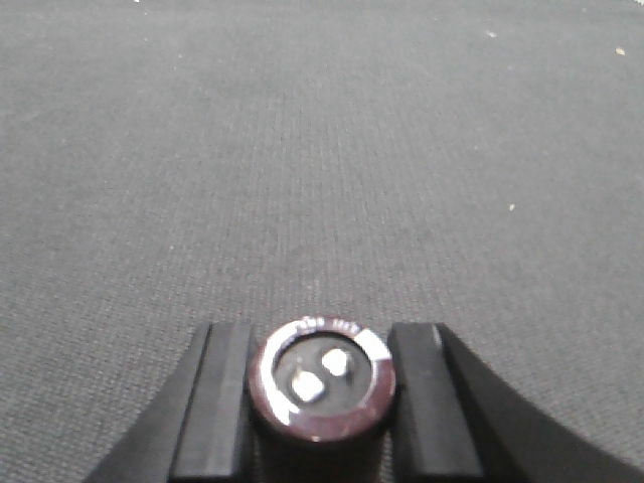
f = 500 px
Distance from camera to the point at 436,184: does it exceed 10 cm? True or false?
true
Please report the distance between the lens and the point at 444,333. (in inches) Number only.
3.9
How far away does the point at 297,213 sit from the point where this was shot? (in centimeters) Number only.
21.4
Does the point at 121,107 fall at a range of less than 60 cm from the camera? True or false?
true
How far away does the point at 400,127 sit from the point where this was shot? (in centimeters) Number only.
28.1
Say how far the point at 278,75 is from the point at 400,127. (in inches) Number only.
3.7
